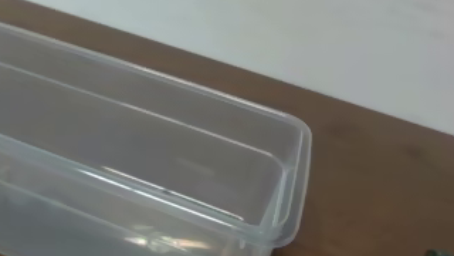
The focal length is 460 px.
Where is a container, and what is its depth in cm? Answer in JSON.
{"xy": [124, 208], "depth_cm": 23.9}
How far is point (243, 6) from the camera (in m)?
0.59
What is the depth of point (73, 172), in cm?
23.4
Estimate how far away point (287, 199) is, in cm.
26.4
